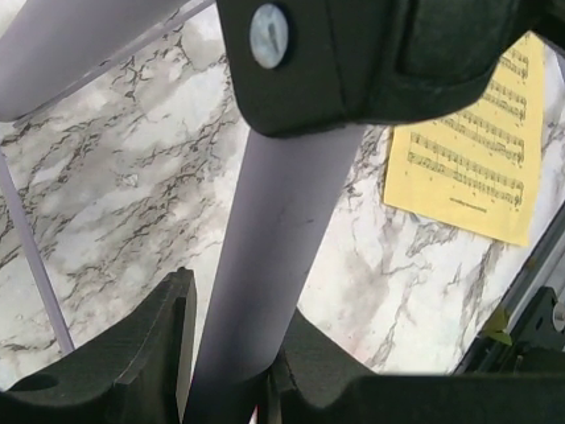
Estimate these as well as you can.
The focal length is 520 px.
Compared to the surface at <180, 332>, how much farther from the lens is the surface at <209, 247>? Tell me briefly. Roughly 15.6 centimetres.
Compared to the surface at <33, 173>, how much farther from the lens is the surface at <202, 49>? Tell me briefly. Roughly 5.9 centimetres.
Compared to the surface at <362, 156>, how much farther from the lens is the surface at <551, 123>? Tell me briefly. Roughly 19.1 centimetres.
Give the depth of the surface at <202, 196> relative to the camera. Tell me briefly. Somewhere near 27.8 centimetres.
